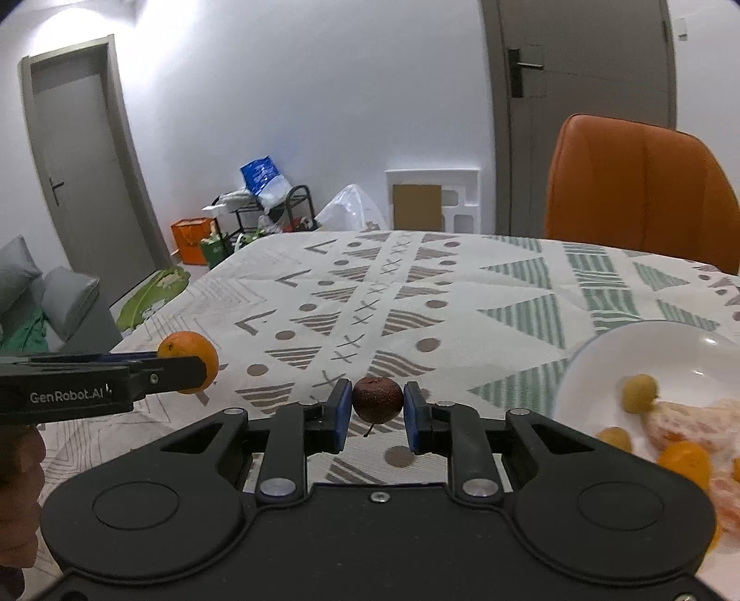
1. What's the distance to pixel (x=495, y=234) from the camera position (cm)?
163.0 cm
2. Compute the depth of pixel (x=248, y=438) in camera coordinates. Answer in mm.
83 mm
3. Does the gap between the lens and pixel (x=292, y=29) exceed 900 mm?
yes
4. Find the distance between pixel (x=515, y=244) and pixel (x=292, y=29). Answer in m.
1.742 m
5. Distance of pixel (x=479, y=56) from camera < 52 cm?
no
